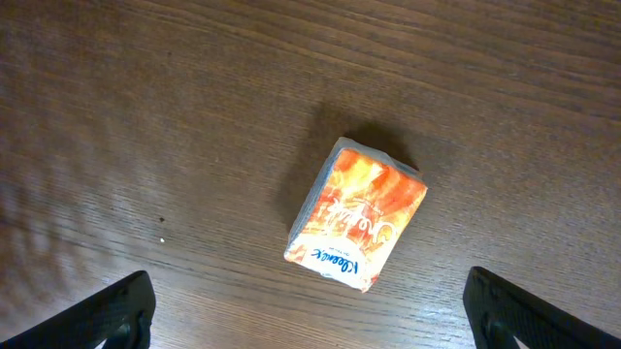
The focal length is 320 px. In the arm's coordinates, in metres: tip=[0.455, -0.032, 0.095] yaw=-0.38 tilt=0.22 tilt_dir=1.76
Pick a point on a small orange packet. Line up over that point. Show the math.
Small orange packet: pixel (365, 197)
Going straight down, the gripper lands at: (326, 200)
Offset right in the image ≈ 0.020 m
Offset up in the image ≈ 0.001 m
Image right, in the arm's axes = (cos(yaw), sin(yaw)) = (cos(-0.38), sin(-0.38)) = (0.929, -0.371)
Image up, in the arm's axes = (-sin(yaw), cos(yaw)) = (0.371, 0.929)
Move = offset right × image right + offset up × image up = 0.020 × (0.929, -0.371) + 0.001 × (0.371, 0.929) = (0.019, -0.006) m
New position = tip + move = (0.455, -0.032) + (0.019, -0.006) = (0.474, -0.038) m
Distance to move = √(0.019² + (-0.006)²) = 0.01992 m
Lined up to begin with (within 0.02 m)? 0.01992 < 0.02, so yes
